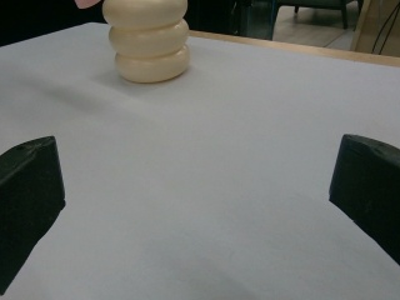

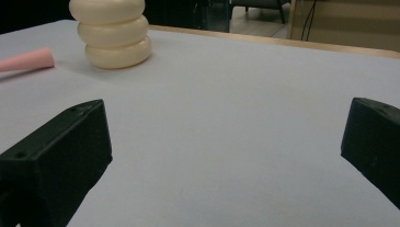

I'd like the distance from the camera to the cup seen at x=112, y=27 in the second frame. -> 32.9 centimeters
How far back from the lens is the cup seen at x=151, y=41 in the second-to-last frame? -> 31.0 centimeters
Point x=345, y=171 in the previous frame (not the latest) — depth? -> 8.8 centimeters
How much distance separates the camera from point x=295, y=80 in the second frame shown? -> 29.6 centimeters
